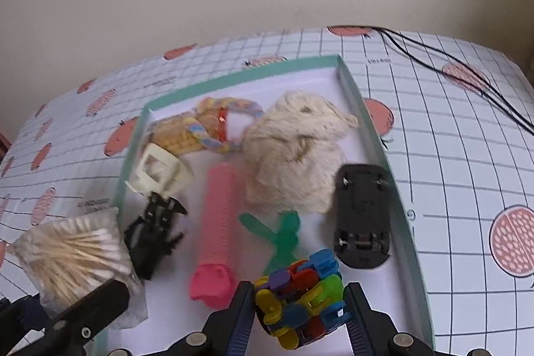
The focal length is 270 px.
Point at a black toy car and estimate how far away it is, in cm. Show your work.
Location: (362, 222)
Edges: (335, 215), (390, 217)
Span in pixels = sqrt((390 - 335)**2 + (217 - 215)**2) = 55 px
True span ~ 3.6 cm
Distance = focal length * true span / span in pixels = 270 * 3.6 / 55 = 17.7 cm
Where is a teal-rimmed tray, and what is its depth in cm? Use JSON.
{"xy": [379, 156], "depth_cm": 18.9}
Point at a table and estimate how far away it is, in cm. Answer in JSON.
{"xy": [489, 154], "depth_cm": 20.4}
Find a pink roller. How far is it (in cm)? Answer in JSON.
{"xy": [219, 224], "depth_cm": 18.0}
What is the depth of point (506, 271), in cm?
15.8
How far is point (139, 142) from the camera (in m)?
0.251
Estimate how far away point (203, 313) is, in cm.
18.0
